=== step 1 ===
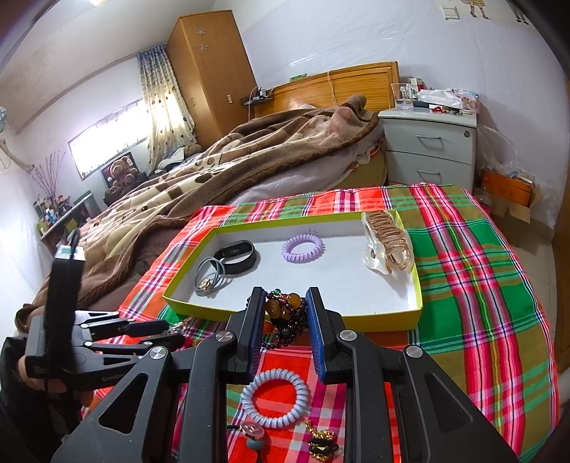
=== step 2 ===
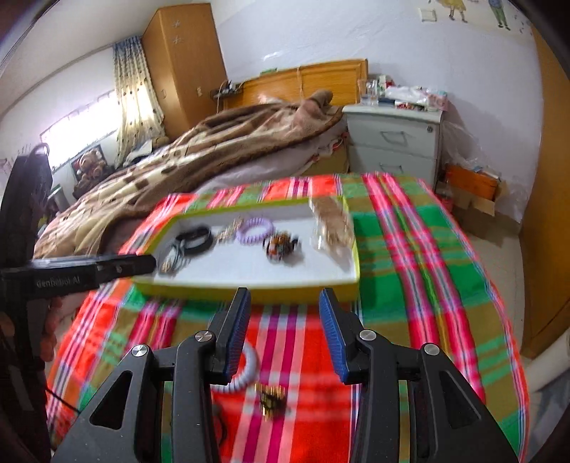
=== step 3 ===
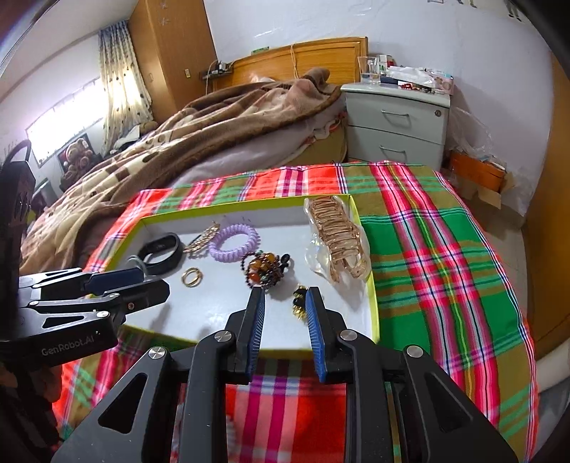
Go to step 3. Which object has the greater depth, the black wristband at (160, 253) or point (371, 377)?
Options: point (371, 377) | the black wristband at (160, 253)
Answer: the black wristband at (160, 253)
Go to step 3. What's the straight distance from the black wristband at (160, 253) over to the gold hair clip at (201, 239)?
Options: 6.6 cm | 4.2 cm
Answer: 6.6 cm
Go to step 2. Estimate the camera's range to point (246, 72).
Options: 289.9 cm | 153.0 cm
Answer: 153.0 cm
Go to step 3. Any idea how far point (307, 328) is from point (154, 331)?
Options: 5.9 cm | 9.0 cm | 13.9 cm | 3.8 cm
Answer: 13.9 cm
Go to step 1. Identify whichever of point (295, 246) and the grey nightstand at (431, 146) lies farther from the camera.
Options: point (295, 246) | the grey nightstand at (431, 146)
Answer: the grey nightstand at (431, 146)
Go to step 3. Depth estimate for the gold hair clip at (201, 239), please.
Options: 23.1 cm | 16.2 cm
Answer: 23.1 cm
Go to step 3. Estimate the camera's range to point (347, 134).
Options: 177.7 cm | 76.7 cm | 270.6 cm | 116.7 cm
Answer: 76.7 cm
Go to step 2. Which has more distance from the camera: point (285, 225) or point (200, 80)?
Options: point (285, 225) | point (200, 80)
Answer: point (200, 80)
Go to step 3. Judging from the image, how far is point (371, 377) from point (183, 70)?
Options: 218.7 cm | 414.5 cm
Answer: 218.7 cm
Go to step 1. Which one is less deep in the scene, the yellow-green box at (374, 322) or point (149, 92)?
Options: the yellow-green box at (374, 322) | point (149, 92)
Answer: the yellow-green box at (374, 322)
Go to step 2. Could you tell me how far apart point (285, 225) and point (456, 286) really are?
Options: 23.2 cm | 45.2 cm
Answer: 23.2 cm
